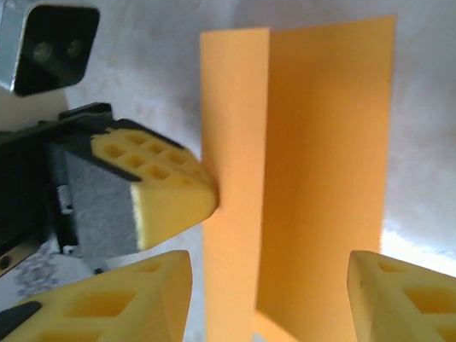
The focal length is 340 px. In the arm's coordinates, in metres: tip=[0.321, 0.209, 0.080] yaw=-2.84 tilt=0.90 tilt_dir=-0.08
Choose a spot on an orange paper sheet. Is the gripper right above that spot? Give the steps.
Orange paper sheet: at (295, 101)
Going straight down, the gripper lands at: (397, 209)
Offset right in the picture ≈ -0.057 m
Offset up in the picture ≈ 0.043 m
Picture right, in the arm's axes = (cos(yaw), sin(yaw)) = (cos(-2.84), sin(-2.84)) = (-0.955, -0.297)
Picture up, in the arm's axes = (-sin(yaw), cos(yaw)) = (0.297, -0.955)
Move = offset right × picture right + offset up × picture up = -0.057 × (-0.955, -0.297) + 0.043 × (0.297, -0.955) = (0.067, -0.024) m
Target = tip + move = (0.321, 0.209) + (0.067, -0.024) = (0.388, 0.185) m
Length of the move = √(0.067² + (-0.024)²) = 0.071 m
Lined up (within 0.02 m)? 0.071 ≥ 0.02, so no
